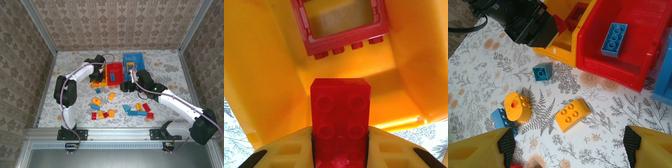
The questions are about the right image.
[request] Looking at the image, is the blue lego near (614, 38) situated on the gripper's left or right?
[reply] Right
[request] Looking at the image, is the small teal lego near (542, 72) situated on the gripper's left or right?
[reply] Left
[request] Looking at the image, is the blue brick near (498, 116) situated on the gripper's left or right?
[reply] Left
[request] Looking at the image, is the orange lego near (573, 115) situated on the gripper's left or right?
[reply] Right
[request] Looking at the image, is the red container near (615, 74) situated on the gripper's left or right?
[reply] Right
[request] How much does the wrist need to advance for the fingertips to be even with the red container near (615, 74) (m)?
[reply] 0.163 m
